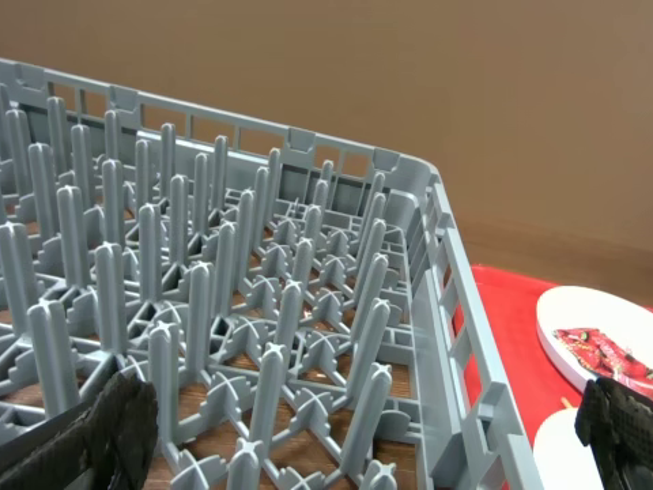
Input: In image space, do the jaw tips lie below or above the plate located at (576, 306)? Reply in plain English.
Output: In the 2D image, the jaw tips are below the plate located at (576, 306).
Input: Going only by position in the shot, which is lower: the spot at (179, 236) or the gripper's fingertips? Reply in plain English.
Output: The gripper's fingertips are lower in the shot.
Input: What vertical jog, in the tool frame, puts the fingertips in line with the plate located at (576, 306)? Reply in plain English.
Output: The up/down move of the end effector in its own frame that lines it up with the plate located at (576, 306) is 18.9 cm down.
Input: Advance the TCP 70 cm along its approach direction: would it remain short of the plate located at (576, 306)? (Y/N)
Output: N
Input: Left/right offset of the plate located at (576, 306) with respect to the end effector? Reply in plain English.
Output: Measured sideways from the fingers, the position of the plate located at (576, 306) is 21.3 cm to the right.
